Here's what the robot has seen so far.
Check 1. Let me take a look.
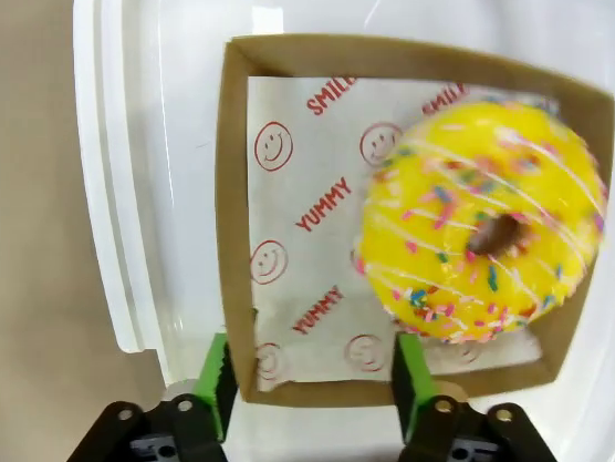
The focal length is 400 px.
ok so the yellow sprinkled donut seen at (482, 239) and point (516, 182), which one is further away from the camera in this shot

The yellow sprinkled donut seen at (482, 239)

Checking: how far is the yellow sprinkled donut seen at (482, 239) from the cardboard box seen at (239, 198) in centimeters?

9.0 centimetres

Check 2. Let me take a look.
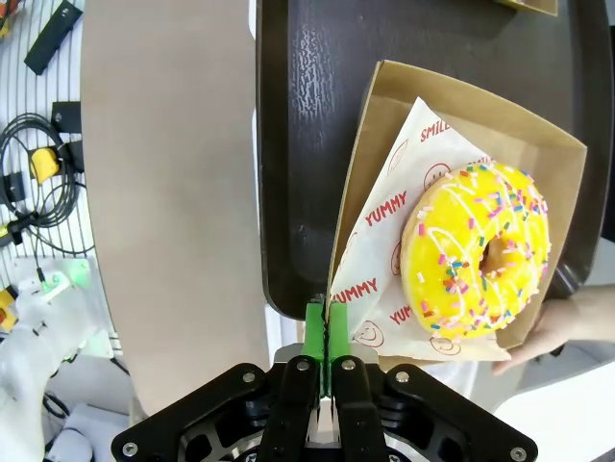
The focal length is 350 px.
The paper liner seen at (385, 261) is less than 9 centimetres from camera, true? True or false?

False

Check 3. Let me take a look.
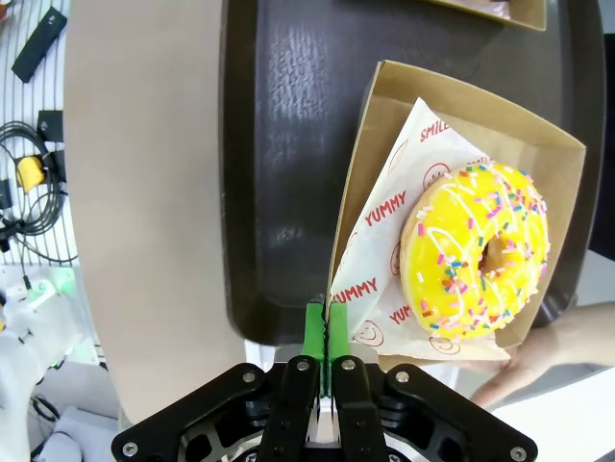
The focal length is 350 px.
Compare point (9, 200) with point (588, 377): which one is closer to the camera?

Point (9, 200)

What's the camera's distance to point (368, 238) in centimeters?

15.8 centimetres

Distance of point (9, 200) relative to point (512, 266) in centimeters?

81.1 centimetres

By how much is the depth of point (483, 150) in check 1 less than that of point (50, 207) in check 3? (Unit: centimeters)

42.4 centimetres

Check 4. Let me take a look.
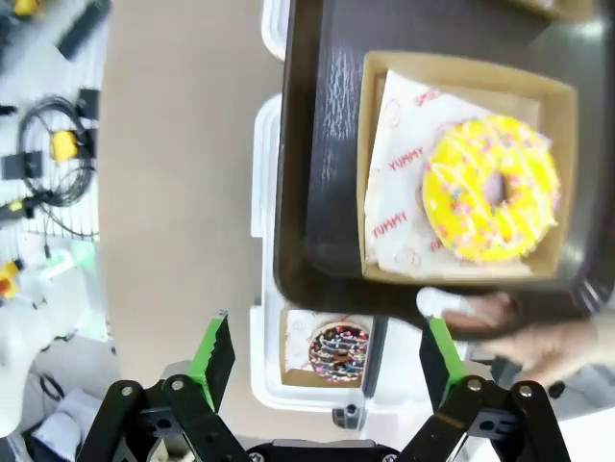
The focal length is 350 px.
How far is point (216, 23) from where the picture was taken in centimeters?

39.2 centimetres

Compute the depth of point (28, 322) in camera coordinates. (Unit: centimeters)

45.6 centimetres

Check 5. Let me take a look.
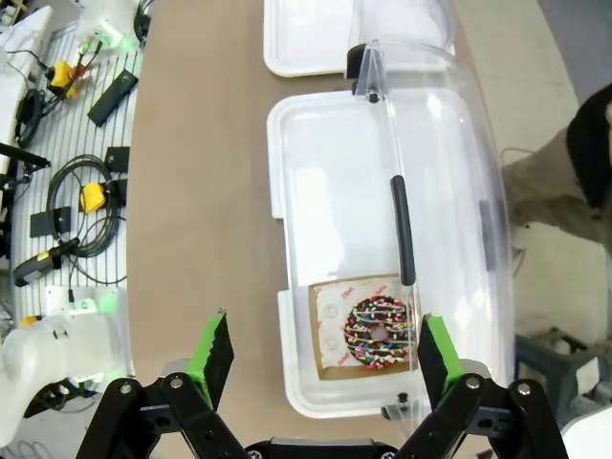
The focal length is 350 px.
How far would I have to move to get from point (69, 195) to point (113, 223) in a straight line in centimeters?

17.0 centimetres

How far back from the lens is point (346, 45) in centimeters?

51.0 centimetres

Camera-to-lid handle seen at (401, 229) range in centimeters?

28.2 centimetres

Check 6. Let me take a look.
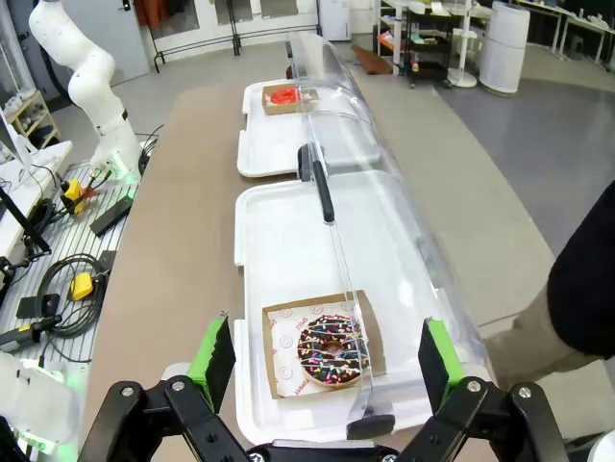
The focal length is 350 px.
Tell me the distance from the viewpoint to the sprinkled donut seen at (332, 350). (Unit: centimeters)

41.7 centimetres

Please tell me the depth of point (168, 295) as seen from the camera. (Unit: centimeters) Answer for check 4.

49.3 centimetres

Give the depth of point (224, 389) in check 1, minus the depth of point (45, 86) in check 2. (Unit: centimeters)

-37.7 centimetres

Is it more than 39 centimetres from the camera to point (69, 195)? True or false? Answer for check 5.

True

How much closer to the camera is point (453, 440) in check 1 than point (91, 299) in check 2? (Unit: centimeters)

53.0 centimetres

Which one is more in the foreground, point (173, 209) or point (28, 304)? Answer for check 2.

Point (173, 209)

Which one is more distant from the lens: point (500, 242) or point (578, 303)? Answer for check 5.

Point (578, 303)

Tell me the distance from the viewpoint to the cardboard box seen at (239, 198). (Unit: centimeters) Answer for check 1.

14.8 centimetres

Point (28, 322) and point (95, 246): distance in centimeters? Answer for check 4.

21.9 centimetres

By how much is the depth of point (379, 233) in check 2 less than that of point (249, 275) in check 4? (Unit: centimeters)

31.8 centimetres

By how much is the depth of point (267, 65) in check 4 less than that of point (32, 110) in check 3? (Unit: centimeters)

9.0 centimetres

